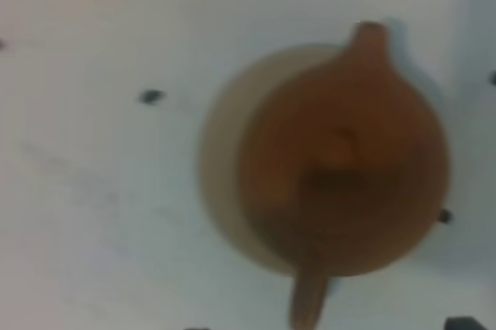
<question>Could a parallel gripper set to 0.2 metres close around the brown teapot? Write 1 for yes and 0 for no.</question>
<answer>1</answer>
